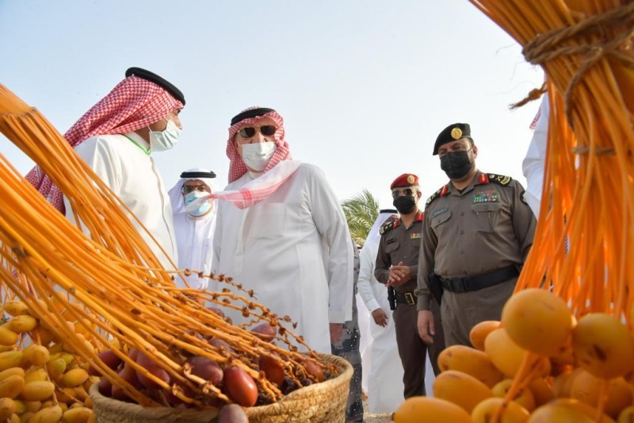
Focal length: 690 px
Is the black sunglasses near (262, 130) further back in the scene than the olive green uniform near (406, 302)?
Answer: No.
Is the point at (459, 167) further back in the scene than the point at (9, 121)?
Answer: Yes.
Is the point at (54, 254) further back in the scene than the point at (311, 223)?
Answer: No.
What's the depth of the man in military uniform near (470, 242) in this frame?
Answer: Approx. 2.75 meters.
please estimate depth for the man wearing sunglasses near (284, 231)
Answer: Approx. 2.79 meters.
